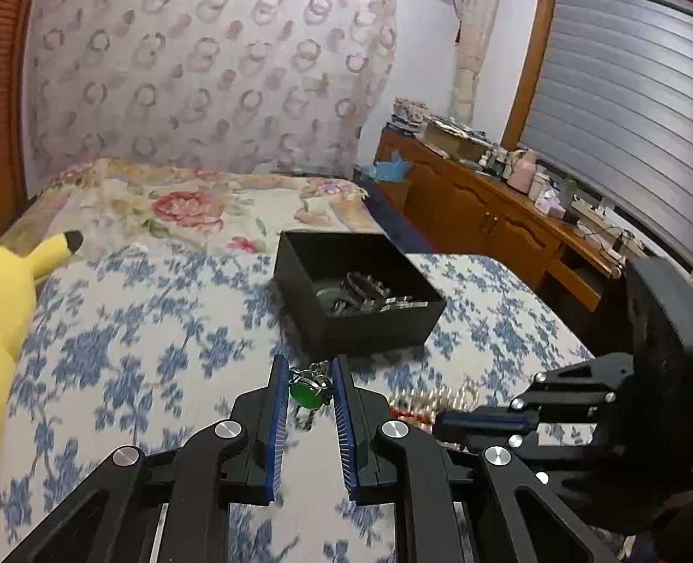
Operator: The cluttered wooden sideboard near x=492, y=215 and the beads near x=449, y=392: which is further from the camera?
Robot: cluttered wooden sideboard
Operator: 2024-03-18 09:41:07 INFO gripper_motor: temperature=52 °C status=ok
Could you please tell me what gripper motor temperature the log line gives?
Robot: The log line gives a gripper motor temperature of 52 °C.
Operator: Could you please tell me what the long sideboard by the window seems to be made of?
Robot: It seems to be made of wood.
Operator: How far off is the green stone pendant near x=308, y=391 from whoever took this picture (centimetres)? Leave out the unit.
Robot: 12.3
Operator: Looking at this photo, what's the depth of the spot at x=97, y=183 (centimetres)? Leave out the unit.
Robot: 91.9
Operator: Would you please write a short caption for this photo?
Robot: Robot gripper holding green jewelry
Operator: From where this photo was taken, how far away is the black open box near x=378, y=327 (centimetres)? Leave out the unit.
Robot: 28.3
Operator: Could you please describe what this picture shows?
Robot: A black gripper holds a piece of jewelry with a green stone above a blue and white floral surface, with an open black box, strings of beads and a wooden sideboard beyond it.
